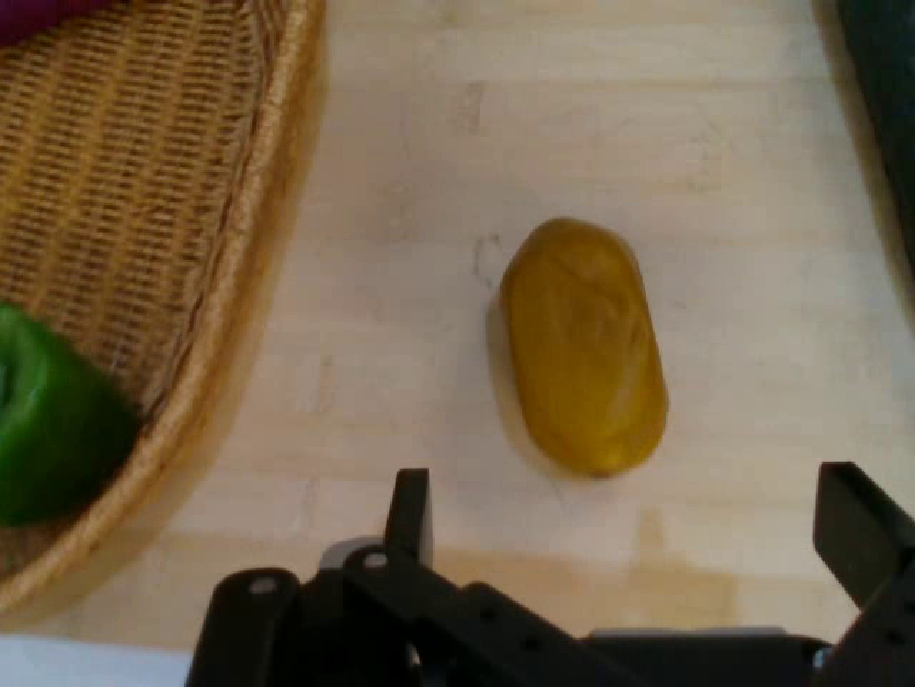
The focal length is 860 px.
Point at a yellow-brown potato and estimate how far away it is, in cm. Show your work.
Position in the image: (582, 344)
Endpoints: (551, 219), (612, 475)
Apparent size = √((612 - 551)² + (475 - 219)²) = 263 px
Real size ≈ 9.1 cm
Distance from the camera = focal length × real size / apparent size = 860 × 9.1 / 263 = 29.8 cm
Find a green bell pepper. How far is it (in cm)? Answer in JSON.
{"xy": [50, 422], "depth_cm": 27.4}
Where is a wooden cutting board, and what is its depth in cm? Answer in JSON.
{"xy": [685, 129], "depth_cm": 35.2}
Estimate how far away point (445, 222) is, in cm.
35.3
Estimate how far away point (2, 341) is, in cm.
27.1
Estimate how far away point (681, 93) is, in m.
0.357
